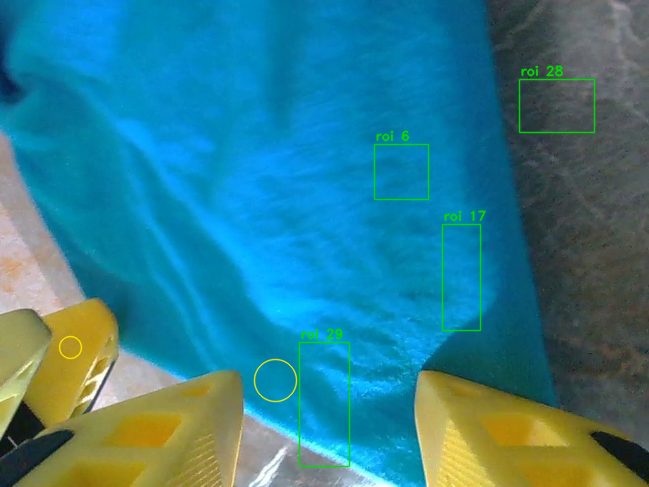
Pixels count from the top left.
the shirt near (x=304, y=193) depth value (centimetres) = 9.1
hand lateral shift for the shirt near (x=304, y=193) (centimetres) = left by 0.6
